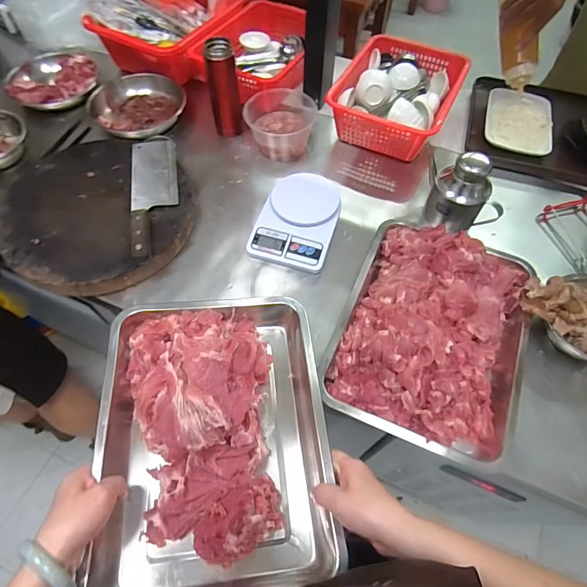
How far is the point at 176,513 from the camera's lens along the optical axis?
16.72 inches

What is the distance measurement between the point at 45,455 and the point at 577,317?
1442 millimetres

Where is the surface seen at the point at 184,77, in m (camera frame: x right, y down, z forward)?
(-0.238, -0.474, 0.855)

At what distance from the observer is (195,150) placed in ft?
2.68

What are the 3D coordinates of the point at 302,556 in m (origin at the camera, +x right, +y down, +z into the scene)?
(0.010, 0.289, 0.427)

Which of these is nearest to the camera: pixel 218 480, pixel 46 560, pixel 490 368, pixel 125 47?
pixel 46 560

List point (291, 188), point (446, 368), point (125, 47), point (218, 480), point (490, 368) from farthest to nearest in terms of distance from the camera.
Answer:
point (125, 47) → point (291, 188) → point (490, 368) → point (446, 368) → point (218, 480)

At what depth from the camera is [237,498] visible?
1.373 ft

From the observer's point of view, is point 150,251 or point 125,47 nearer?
point 150,251

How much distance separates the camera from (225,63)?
708 mm

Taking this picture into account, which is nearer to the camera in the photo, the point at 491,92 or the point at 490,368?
the point at 490,368

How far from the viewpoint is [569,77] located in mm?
1006

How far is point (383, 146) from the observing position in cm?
77.7

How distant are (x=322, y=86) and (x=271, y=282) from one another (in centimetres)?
47.0

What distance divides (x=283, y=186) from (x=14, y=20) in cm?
80.6

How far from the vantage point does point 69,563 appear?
35.1 cm

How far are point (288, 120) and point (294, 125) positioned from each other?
0.02 m

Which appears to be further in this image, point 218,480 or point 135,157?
point 135,157

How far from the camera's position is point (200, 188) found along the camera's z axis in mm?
758

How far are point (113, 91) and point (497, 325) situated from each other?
0.87 m

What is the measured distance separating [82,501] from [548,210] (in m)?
0.83

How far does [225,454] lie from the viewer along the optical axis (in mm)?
453

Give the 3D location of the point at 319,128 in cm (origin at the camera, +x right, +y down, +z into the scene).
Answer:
(5.7, -37.1, 87.3)
